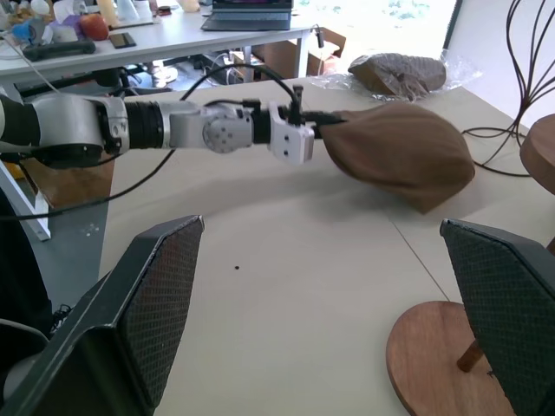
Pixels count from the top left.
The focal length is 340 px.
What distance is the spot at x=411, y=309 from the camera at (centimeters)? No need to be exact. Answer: Close to 37 centimeters.
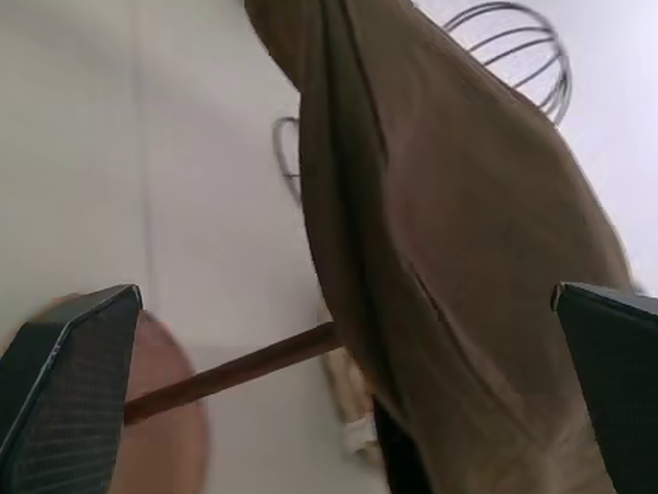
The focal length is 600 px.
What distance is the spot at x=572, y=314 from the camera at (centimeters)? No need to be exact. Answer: Close to 10 centimeters.
